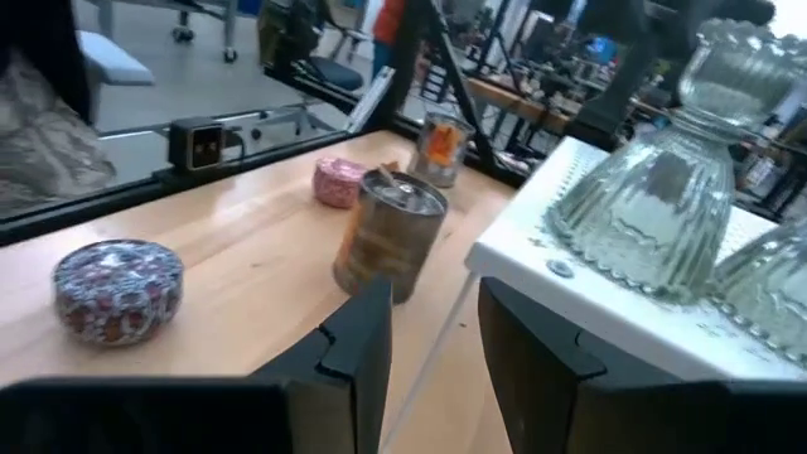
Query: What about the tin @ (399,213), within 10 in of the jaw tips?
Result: yes
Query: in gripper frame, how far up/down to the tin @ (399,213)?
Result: down by 1.6 in
